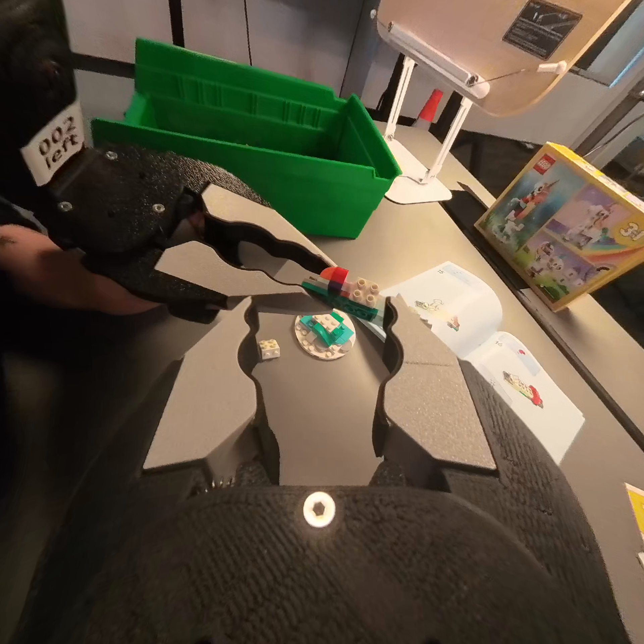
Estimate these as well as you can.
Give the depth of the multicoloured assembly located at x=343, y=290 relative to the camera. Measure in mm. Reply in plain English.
Relative to the camera, the multicoloured assembly located at x=343, y=290 sits at a depth of 156 millimeters.
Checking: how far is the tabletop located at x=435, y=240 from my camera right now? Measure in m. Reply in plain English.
Measured from the camera, the tabletop located at x=435, y=240 is 0.427 meters away.
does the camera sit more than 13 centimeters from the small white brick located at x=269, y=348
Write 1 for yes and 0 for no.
1
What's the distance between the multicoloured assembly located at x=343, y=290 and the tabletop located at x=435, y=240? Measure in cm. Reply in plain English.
The segment joining the multicoloured assembly located at x=343, y=290 and the tabletop located at x=435, y=240 has a length of 33.8 centimeters.
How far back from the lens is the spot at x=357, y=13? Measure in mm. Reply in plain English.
The distance between the lens and the spot at x=357, y=13 is 2098 millimeters.
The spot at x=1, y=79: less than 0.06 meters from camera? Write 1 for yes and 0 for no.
0
